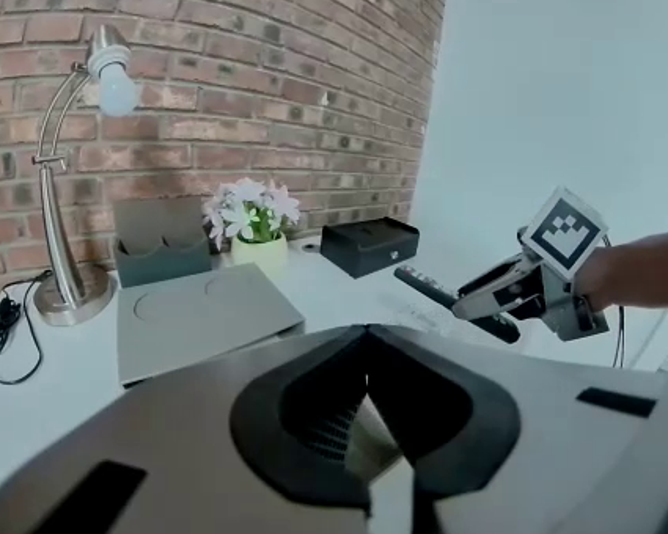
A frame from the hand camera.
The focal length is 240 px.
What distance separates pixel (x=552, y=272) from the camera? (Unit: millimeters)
I'd estimate 180 mm.
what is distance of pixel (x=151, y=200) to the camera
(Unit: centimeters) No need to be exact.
37 cm or so.
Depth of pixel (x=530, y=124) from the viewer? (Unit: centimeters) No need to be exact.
About 54 cm.
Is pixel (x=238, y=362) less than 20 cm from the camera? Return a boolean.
true
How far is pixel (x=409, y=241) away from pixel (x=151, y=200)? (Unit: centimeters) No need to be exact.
Roughly 59 cm in a straight line.
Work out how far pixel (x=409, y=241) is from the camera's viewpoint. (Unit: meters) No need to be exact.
About 0.62 m.
